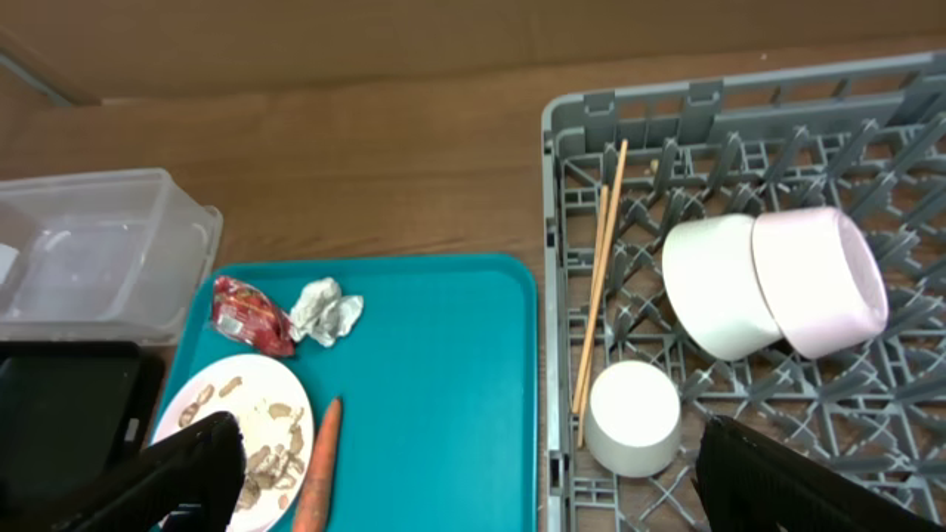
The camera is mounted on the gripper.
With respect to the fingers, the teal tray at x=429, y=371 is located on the left.
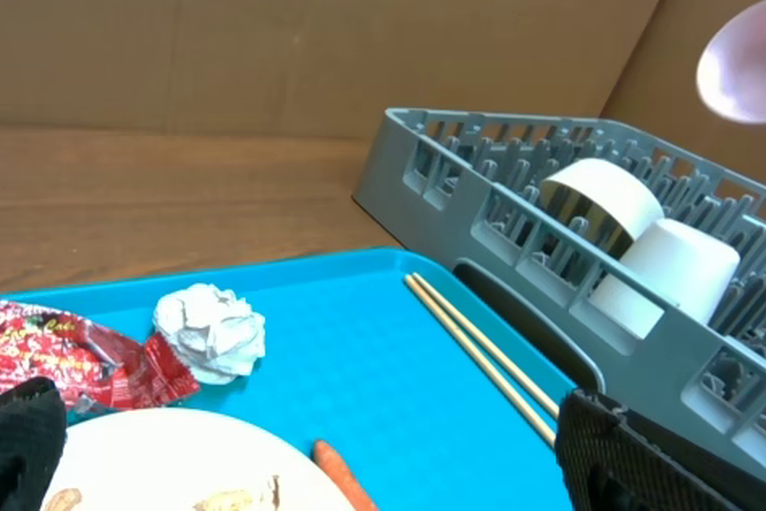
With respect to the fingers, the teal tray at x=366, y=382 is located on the right.
